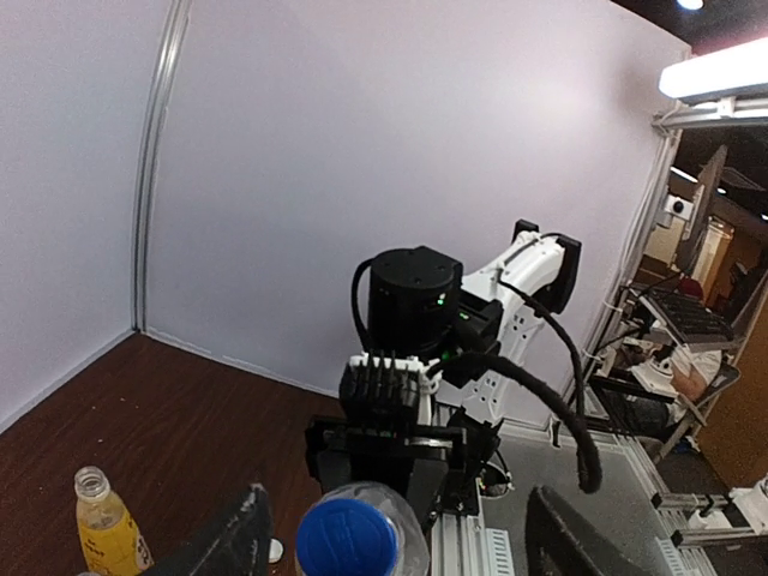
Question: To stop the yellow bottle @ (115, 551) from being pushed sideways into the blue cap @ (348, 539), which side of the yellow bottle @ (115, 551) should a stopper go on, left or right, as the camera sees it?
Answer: Right

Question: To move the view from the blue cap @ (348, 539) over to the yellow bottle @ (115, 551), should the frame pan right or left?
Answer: Left

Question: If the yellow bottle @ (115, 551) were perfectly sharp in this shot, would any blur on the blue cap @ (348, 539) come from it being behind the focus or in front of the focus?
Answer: In front of the focus

